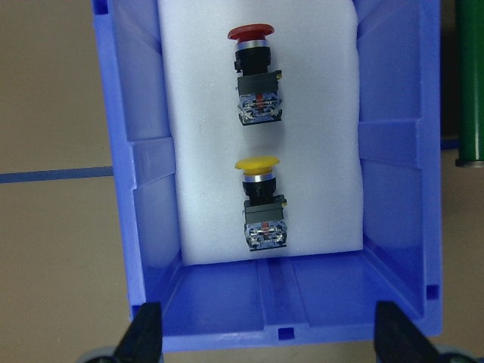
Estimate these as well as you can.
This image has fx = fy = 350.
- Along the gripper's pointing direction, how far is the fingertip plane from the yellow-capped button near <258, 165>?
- 13.4 centimeters
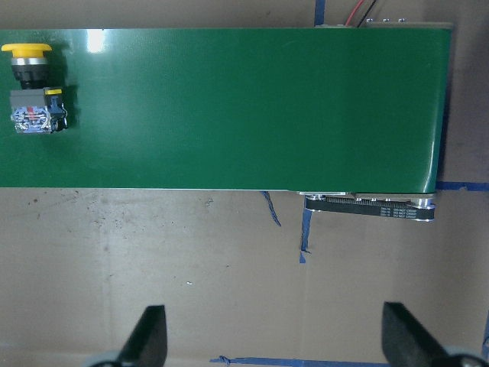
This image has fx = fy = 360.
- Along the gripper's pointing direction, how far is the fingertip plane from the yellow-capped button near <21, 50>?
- 17.0 centimeters
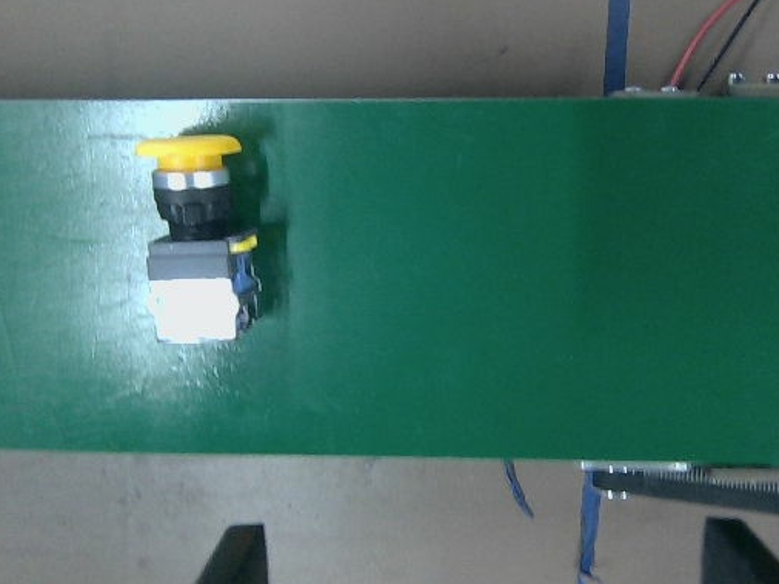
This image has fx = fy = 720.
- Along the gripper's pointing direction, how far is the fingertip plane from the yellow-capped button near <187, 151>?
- 12.7 centimeters
